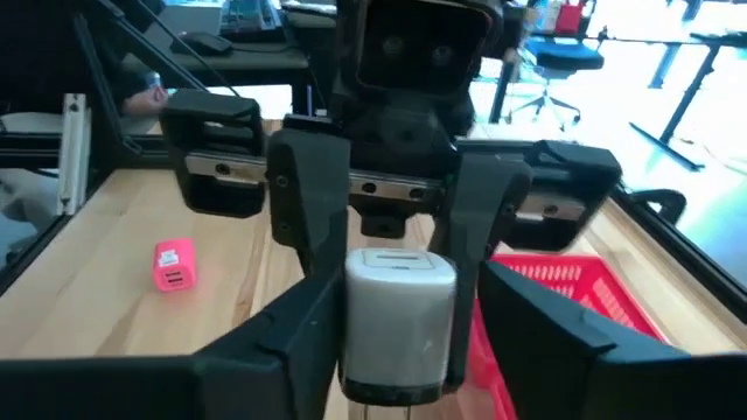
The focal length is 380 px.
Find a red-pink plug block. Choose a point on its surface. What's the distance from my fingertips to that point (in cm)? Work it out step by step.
Where the fingertips would meet: at (416, 273), depth ≈ 10.9 cm
Red-pink plug block: at (175, 267), depth ≈ 35.7 cm
Forward = object depth - fingertip depth = 35.7 - 10.9 = 24.8 cm
Right of the fingertips ≈ -20.6 cm
Down from the fingertips ≈ 3.7 cm
Total distance = √(forward² + right² + down²) = √(24.8² + (-20.6)² + 3.7²) = 32.5 cm
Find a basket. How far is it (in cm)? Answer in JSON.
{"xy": [577, 274], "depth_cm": 37.7}
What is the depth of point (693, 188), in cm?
243.8
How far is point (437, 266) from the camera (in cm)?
9.9
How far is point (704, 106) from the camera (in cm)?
322.7
